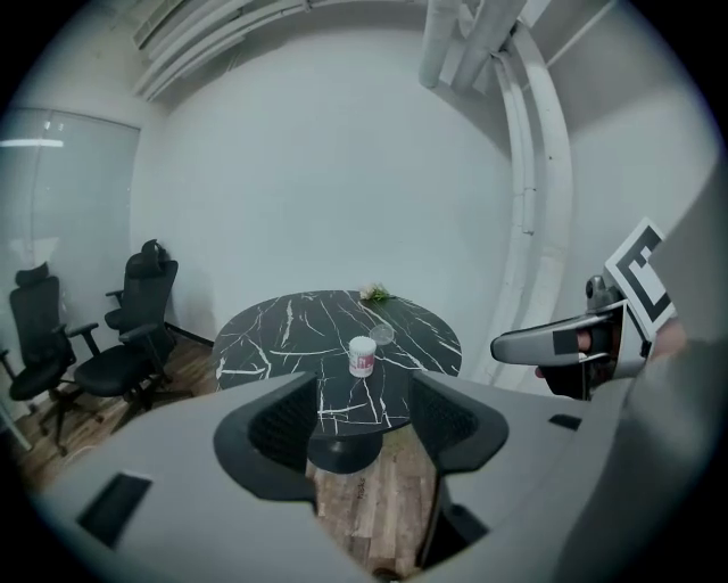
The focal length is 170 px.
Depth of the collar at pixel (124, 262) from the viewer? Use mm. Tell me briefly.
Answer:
This photo doesn't show any collar.
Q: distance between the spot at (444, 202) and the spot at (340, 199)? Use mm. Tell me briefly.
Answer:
The distance is about 559 mm.
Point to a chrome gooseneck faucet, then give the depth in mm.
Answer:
I don't see any chrome gooseneck faucet in this image.
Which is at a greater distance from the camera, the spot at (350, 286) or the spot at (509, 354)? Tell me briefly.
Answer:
The spot at (350, 286), it's more distant.
